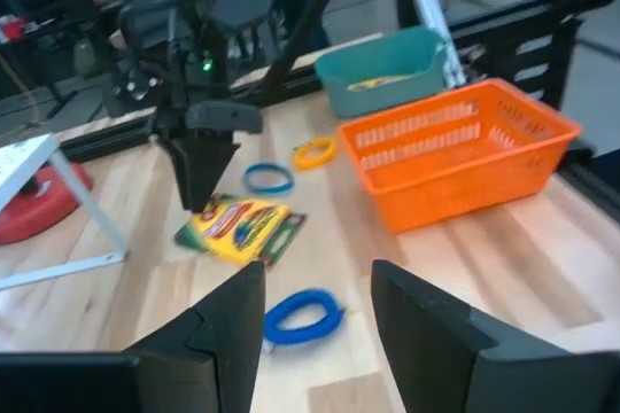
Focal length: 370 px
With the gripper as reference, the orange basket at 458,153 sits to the right.
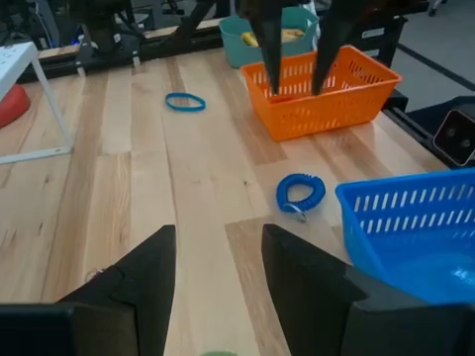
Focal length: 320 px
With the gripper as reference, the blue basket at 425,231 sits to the right.
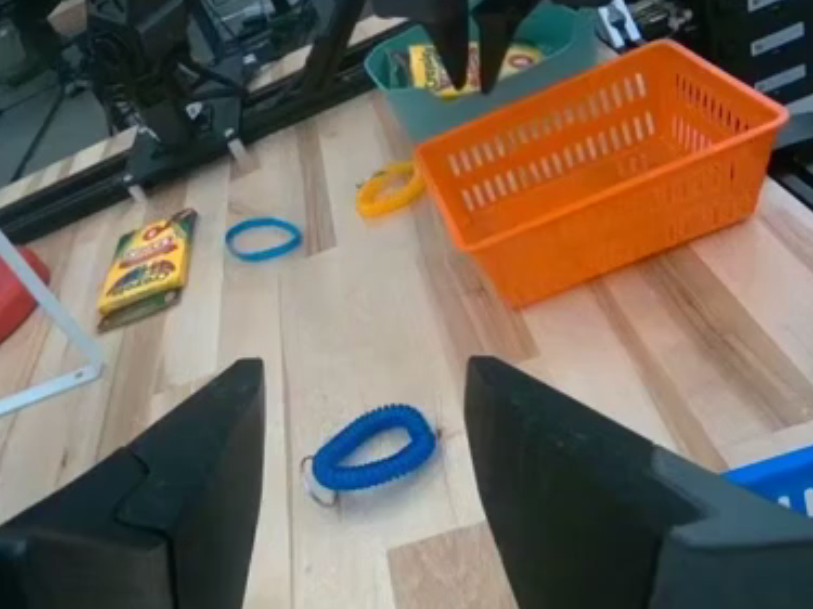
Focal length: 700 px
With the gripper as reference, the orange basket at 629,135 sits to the right.
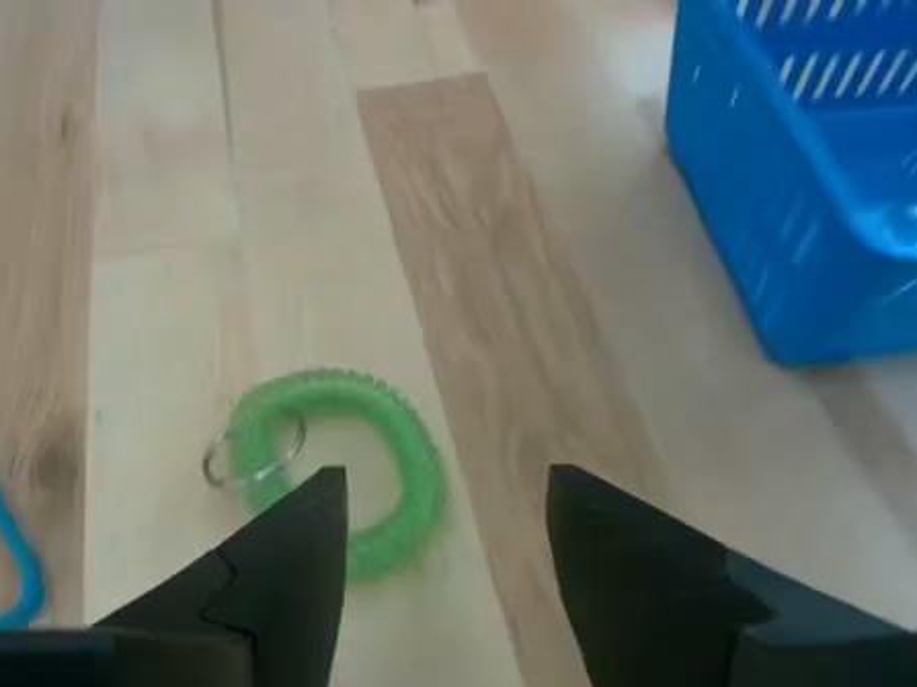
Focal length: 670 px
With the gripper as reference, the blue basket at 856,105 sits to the right.
